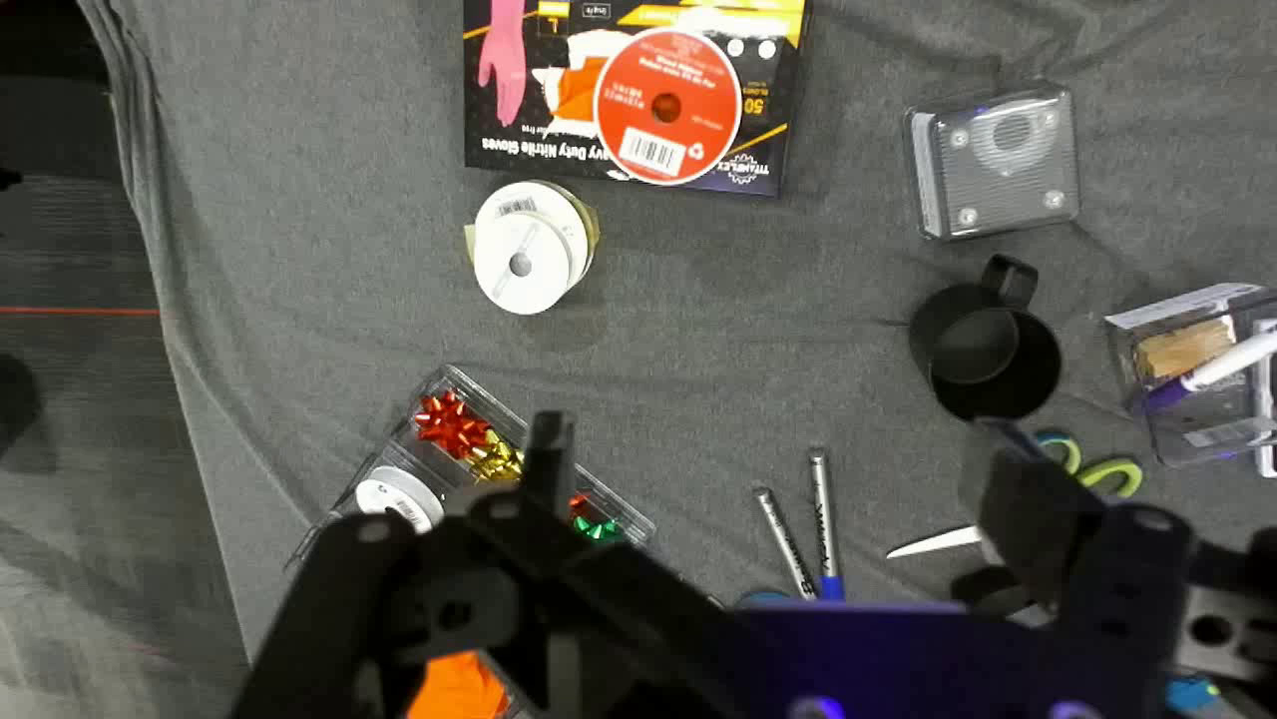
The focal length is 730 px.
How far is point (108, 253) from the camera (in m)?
1.589
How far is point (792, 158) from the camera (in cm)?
57.7
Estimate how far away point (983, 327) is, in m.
0.564
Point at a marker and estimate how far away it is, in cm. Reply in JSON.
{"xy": [782, 535], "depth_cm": 67.5}
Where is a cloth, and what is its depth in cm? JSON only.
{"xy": [720, 348], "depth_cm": 64.1}
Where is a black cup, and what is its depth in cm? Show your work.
Position in the image: (982, 346)
Endpoints: (957, 285), (1031, 412)
Size in the image = sqrt((1031 - 957)^2 + (412 - 285)^2) = 147 px
Real size: about 10.4 cm
Depth = focal length * real size / size in the image = 730 * 10.4 / 147 = 51.6 cm
